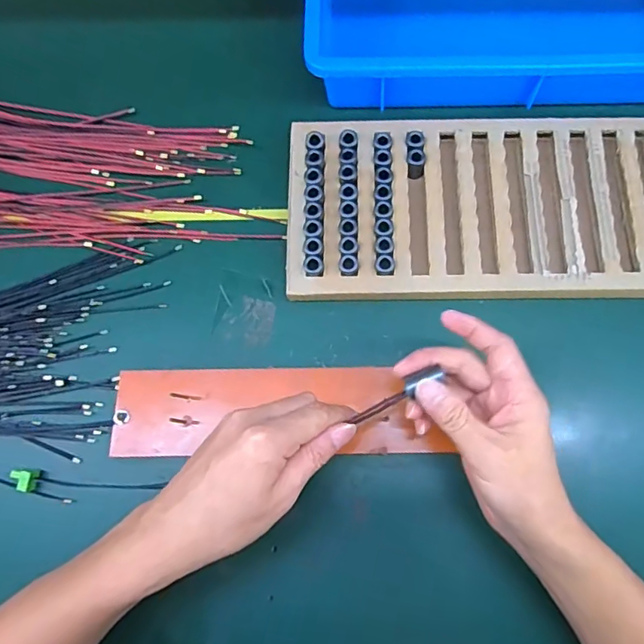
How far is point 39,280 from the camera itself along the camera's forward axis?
1.640 feet

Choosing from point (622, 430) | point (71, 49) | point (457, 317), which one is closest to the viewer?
point (457, 317)

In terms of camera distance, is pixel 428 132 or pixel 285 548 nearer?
pixel 285 548

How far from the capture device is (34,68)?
1.986 feet

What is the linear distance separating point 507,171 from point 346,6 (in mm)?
260

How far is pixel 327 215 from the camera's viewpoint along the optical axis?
471mm

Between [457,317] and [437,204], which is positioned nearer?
[457,317]

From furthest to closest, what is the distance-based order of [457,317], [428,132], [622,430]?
[428,132], [622,430], [457,317]

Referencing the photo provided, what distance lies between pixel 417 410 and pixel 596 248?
240 millimetres

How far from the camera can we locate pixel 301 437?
343mm

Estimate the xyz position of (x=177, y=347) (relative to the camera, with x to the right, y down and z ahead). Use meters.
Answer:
(-0.125, 0.022, 0.481)

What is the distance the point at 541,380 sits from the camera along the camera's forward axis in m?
0.43

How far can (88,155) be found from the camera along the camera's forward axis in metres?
0.53

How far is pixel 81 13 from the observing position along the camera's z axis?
2.090 feet

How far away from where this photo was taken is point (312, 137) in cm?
47.6

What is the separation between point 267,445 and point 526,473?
163 millimetres

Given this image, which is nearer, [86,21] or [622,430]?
[622,430]

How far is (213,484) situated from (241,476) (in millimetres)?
18

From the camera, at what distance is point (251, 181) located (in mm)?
504

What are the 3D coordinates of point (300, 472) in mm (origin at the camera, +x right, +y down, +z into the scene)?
(-11, 98, 347)

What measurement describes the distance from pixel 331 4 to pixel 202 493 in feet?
1.63

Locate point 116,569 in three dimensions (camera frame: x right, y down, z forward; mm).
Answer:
(-119, 145, 329)

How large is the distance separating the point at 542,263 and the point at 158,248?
1.159 feet
